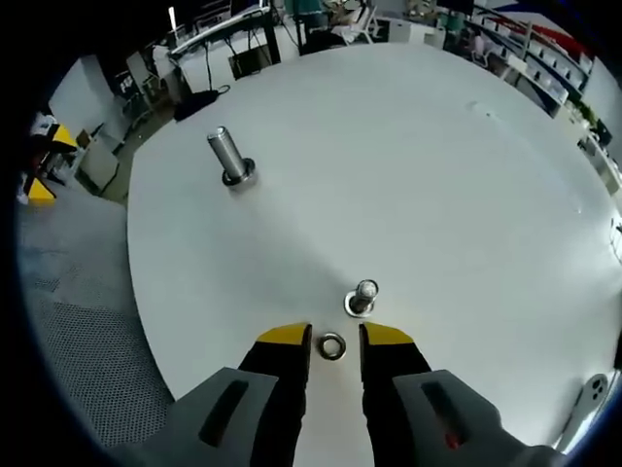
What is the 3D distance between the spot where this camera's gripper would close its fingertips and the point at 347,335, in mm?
12

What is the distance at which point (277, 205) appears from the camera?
0.174m

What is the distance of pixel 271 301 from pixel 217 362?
6.9 centimetres

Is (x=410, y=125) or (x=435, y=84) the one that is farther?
(x=435, y=84)

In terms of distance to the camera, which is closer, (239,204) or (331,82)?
(239,204)

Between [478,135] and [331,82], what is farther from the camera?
[331,82]

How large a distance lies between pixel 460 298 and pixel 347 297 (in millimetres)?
87

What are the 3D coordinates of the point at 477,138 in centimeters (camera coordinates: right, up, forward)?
(21.2, 13.3, 21.0)

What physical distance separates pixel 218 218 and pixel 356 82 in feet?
1.033

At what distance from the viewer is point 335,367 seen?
0.115m

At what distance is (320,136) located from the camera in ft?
0.702

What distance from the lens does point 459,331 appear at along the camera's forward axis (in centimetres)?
11.6

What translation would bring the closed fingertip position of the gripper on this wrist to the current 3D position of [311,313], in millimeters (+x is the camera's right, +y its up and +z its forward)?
(-22, 1, 5)

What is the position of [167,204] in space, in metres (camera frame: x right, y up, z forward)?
(-0.192, 0.034, 0.191)

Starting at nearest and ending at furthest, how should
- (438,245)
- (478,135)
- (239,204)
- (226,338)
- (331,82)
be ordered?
(226,338)
(438,245)
(239,204)
(478,135)
(331,82)

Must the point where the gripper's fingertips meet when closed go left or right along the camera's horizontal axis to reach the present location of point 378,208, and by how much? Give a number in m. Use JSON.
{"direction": "right", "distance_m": 0.031}

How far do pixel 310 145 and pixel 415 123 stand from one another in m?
0.141

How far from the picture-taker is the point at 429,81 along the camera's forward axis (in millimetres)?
301

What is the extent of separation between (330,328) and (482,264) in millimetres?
134

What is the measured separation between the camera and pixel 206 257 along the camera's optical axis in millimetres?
157

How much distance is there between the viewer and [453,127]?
0.219 metres

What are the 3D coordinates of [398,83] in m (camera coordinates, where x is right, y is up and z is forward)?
(0.131, 0.275, 0.286)

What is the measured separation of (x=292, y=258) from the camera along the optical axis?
0.498 ft

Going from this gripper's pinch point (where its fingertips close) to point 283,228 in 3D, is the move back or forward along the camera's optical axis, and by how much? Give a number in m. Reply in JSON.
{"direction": "forward", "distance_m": 0.036}

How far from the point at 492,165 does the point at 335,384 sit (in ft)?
0.927

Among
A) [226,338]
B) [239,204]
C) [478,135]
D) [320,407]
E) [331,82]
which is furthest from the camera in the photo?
[331,82]

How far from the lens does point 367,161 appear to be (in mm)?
192
